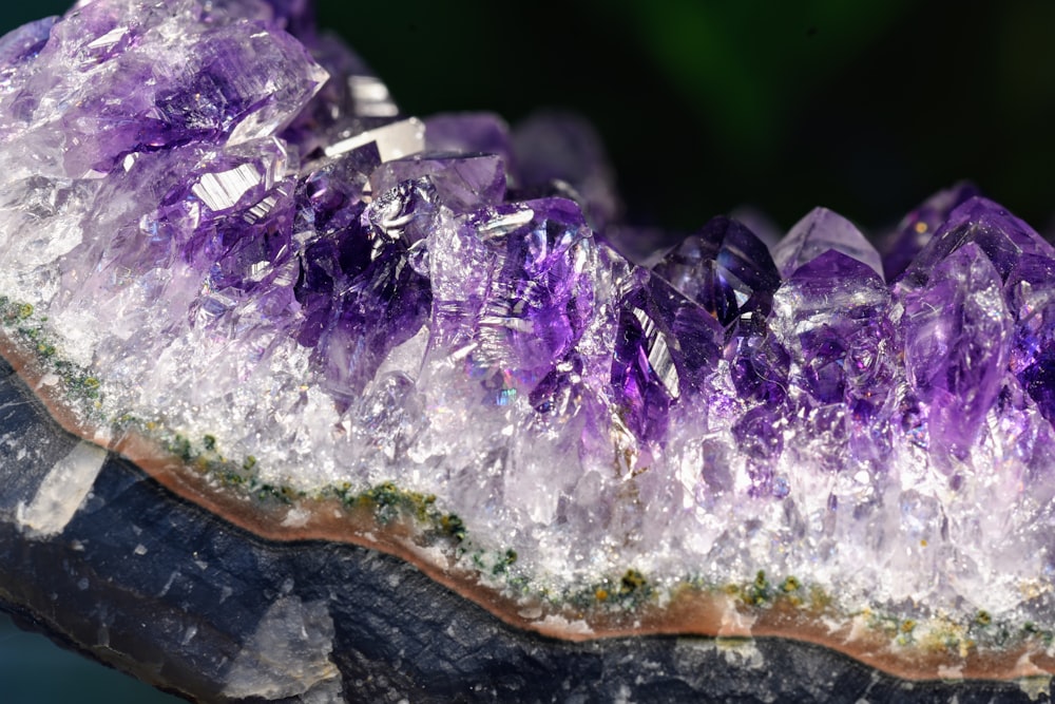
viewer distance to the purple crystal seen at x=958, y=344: 13.2 centimetres
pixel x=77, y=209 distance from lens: 14.4 centimetres
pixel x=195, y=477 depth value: 13.4 centimetres
